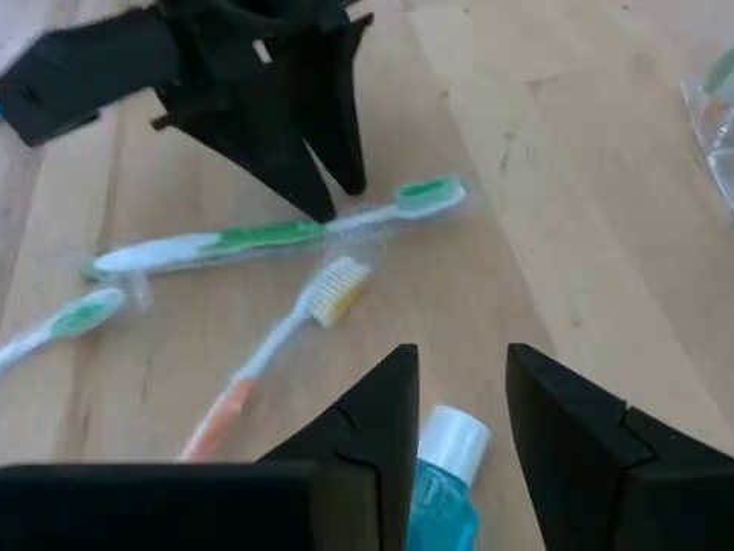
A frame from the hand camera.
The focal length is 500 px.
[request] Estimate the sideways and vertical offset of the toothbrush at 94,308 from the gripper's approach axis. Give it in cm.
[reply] Left 14.7 cm, down 3.0 cm
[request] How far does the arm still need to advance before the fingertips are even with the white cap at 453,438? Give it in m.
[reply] Roughly 0.036 m
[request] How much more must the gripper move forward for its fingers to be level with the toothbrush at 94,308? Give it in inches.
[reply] Roughly 3.8 in
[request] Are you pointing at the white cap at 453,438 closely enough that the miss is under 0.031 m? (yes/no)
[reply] No
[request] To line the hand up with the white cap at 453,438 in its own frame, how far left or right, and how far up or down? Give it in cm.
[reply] Right 0.2 cm, down 4.9 cm
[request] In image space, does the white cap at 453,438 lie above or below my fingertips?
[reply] Below
